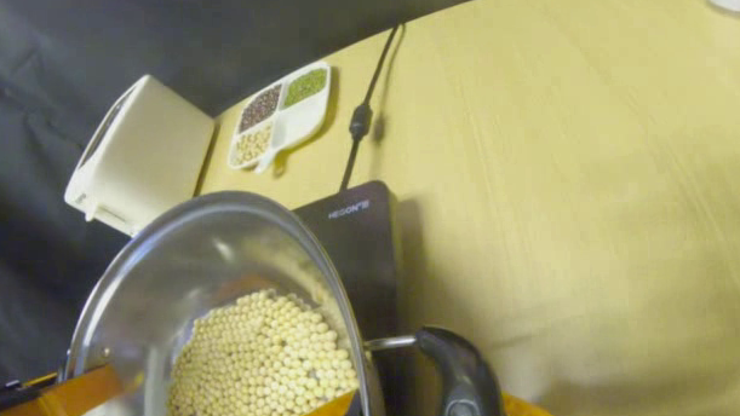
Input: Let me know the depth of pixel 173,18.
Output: It's 43 cm away.
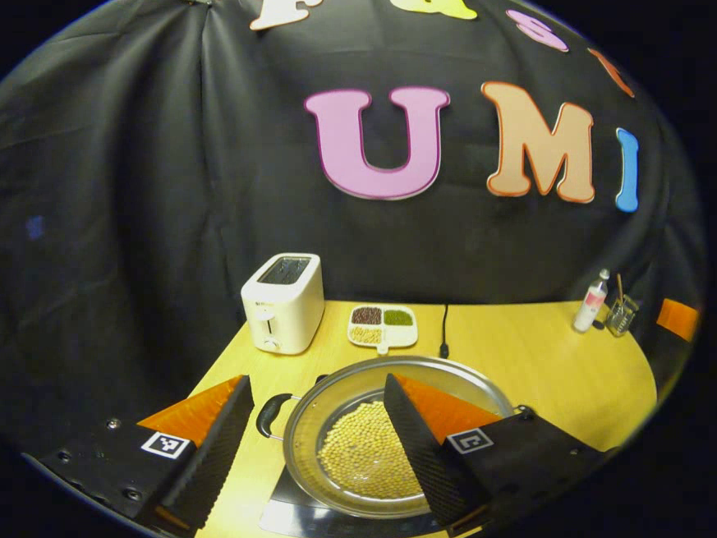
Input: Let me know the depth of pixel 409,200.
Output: It's 55 cm away.
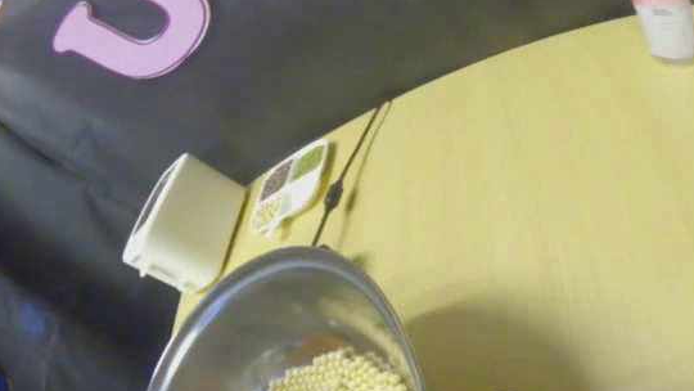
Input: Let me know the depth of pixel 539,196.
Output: It's 34 cm away.
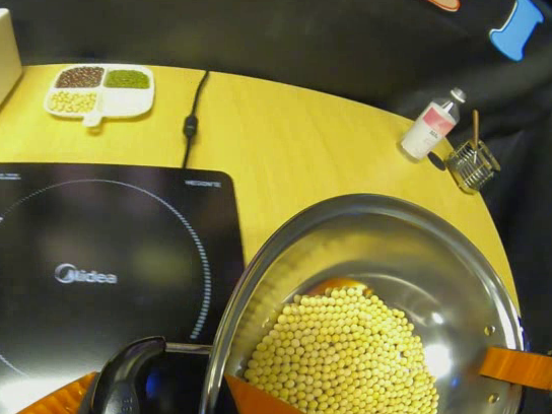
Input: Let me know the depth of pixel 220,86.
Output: It's 51 cm away.
